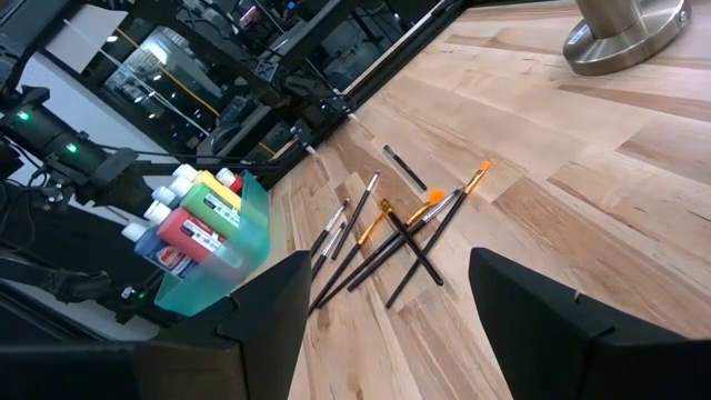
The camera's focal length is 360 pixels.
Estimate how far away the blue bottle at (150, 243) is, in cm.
52.6
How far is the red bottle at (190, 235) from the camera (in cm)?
50.5
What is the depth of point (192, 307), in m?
0.55
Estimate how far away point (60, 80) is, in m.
3.15
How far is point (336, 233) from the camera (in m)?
0.45
